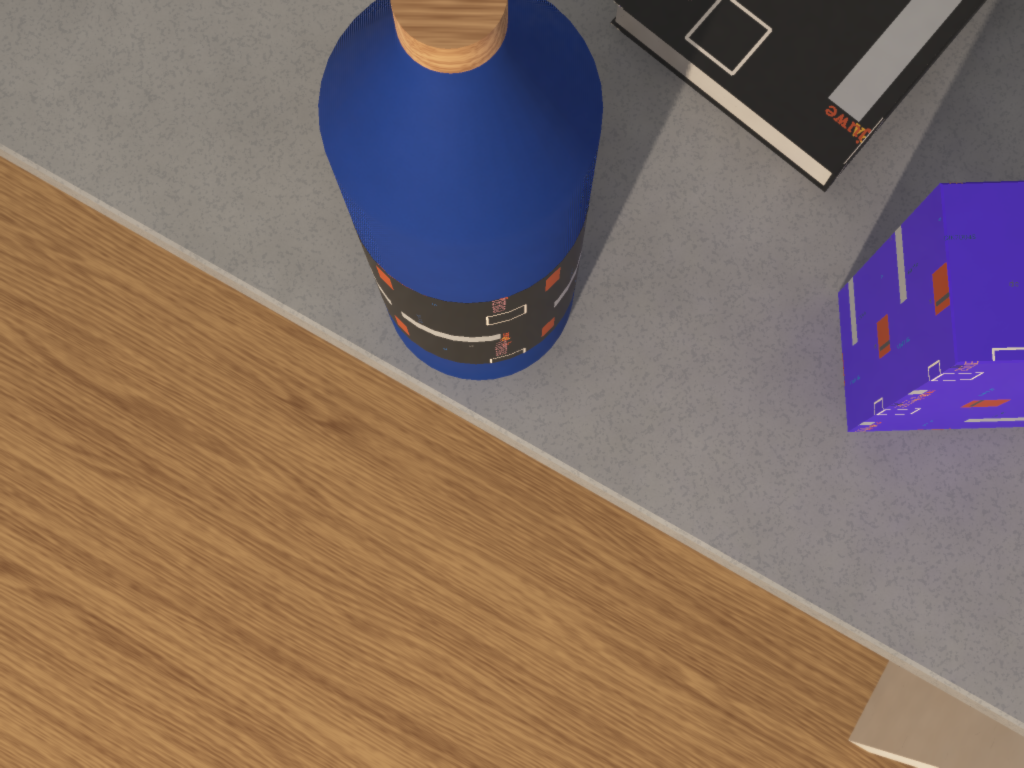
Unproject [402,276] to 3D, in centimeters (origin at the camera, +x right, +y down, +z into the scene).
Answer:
(-3.8, -3.7, 49.9)

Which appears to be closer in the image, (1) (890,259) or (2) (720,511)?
(1) (890,259)

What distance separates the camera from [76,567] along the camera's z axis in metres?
1.268

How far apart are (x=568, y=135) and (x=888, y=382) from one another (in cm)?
22.3

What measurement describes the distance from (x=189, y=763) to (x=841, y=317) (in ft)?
2.630

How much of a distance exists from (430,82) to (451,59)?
0.018m

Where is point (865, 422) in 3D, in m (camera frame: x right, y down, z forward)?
(0.155, 0.017, 0.630)

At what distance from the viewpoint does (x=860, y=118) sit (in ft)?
2.164

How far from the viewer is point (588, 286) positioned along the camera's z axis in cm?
67.2

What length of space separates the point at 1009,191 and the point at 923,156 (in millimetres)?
181

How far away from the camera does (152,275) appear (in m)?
1.314

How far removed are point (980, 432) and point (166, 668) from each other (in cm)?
81.8

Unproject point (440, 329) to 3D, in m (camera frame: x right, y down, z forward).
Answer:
(-0.028, -0.021, 0.564)

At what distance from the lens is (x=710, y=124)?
2.249 ft

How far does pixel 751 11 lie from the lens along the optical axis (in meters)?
0.669

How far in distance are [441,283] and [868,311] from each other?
218 millimetres

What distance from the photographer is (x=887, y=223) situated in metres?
0.677

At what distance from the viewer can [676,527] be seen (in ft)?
2.140

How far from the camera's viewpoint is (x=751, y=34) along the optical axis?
0.667 meters

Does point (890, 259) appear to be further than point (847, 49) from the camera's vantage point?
No
